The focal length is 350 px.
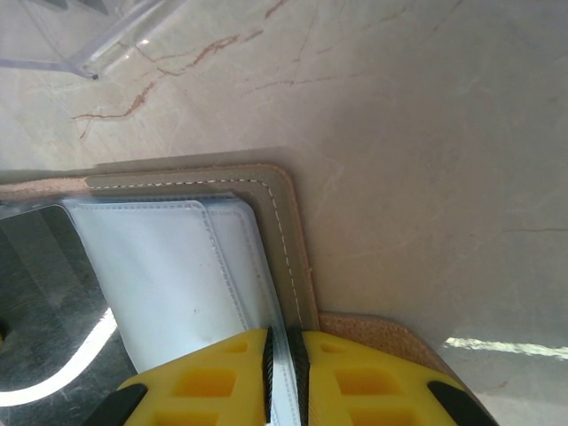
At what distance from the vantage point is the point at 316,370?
68mm

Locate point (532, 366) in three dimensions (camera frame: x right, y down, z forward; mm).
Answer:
(54, 32, 74)

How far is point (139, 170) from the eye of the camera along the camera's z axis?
0.291ft

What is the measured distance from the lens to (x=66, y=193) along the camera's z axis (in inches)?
3.89

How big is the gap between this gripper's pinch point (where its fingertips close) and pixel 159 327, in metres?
0.04

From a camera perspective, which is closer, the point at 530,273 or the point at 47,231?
the point at 530,273

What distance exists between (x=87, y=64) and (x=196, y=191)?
3.8 centimetres

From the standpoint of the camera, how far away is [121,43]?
7.3 centimetres

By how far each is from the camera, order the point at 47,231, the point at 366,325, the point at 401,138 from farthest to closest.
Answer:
the point at 47,231, the point at 366,325, the point at 401,138

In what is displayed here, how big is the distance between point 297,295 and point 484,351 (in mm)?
43

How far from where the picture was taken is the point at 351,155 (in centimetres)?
6.6

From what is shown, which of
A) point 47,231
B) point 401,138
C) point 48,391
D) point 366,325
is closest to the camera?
point 401,138

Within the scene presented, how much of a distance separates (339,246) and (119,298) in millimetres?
73

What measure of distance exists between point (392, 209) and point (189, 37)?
5.2cm

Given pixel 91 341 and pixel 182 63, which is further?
pixel 91 341

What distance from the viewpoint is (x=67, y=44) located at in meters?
0.08

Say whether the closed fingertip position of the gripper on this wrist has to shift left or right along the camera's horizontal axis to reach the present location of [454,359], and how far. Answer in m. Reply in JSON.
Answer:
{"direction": "right", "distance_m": 0.039}

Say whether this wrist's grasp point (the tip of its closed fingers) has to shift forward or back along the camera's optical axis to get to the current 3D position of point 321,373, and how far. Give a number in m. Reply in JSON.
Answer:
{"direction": "back", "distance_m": 0.026}

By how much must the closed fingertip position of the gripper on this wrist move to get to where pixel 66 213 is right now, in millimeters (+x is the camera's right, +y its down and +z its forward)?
(-63, -35, 7)

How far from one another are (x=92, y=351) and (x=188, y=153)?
0.09 meters

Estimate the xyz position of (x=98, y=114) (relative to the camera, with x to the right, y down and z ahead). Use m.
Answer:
(-0.044, -0.025, 0.085)

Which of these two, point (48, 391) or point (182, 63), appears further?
point (48, 391)

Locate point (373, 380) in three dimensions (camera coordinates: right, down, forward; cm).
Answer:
(1.9, 3.4, 7.1)

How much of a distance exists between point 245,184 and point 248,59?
25 mm

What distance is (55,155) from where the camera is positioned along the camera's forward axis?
98 millimetres

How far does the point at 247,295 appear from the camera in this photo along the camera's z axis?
0.09 meters

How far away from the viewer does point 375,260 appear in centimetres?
7.6
